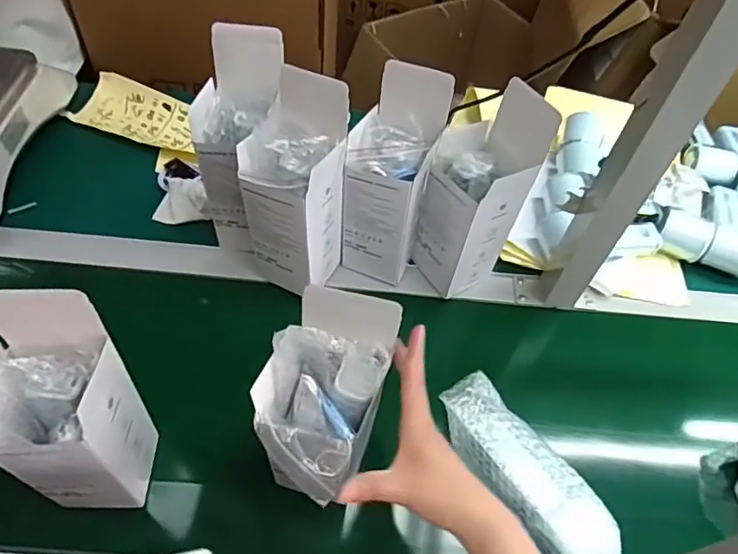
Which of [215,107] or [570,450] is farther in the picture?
[570,450]

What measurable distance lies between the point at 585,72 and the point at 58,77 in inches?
40.61

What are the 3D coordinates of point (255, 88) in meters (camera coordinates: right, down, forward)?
(-0.115, -0.191, 0.573)

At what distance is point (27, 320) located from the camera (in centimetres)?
37.8

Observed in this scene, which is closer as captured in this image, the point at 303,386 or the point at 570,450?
the point at 303,386

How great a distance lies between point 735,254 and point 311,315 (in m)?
0.581

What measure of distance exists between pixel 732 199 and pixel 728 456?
353mm

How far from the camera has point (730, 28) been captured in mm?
390

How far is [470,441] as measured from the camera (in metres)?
0.506

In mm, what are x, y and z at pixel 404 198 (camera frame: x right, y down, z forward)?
(36, -79, 571)

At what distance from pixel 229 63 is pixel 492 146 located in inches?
10.95

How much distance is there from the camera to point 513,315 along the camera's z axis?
2.369ft

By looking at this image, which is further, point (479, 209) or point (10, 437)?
point (479, 209)

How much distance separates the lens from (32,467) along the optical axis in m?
0.442

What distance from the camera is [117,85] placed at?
81.6cm

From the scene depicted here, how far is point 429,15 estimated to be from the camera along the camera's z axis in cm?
170.2

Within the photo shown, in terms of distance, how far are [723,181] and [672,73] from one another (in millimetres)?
447

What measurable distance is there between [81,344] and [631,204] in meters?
0.481

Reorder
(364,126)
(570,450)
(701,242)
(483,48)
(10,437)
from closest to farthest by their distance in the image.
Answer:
(10,437), (364,126), (701,242), (570,450), (483,48)

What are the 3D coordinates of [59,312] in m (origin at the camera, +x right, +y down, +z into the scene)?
(-0.206, 0.024, 0.375)

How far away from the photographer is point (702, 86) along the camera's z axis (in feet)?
1.412

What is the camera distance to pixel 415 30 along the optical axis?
5.596ft

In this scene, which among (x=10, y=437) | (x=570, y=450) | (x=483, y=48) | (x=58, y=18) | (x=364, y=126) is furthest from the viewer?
(x=483, y=48)
